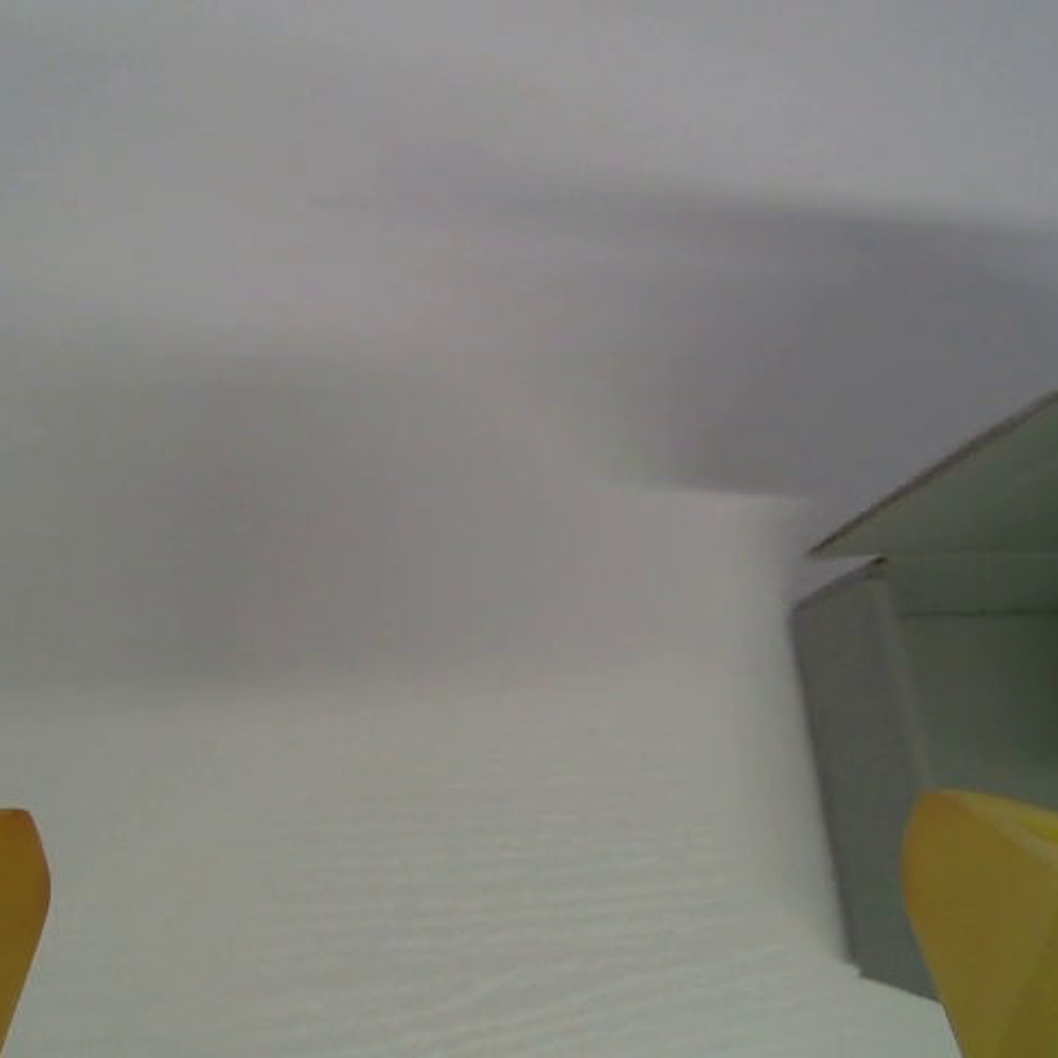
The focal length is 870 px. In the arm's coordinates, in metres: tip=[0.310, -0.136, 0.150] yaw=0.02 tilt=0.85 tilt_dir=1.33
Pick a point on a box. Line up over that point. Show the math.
Box: pixel (979, 660)
Spot straight below the gripper: (307, 848)
Error right in the picture ≈ 0.209 m
Error up in the picture ≈ 0.056 m
Picture right, in the arm's axes = (cos(yaw), sin(yaw)) = (cos(0.02), sin(0.02)) = (1.000, 0.020)
Picture up, in the arm's axes = (-sin(yaw), cos(yaw)) = (-0.020, 1.000)
Move = error right × picture right + error up × picture up = 0.209 × (1.000, 0.020) + 0.056 × (-0.020, 1.000) = (0.208, 0.060) m
Target = tip + move = (0.310, -0.136) + (0.208, 0.060) = (0.518, -0.076) m
Length of the move = √(0.208² + 0.060²) = 0.216 m
Already lined up (within 0.02 m)? 0.216 ≥ 0.02, so no
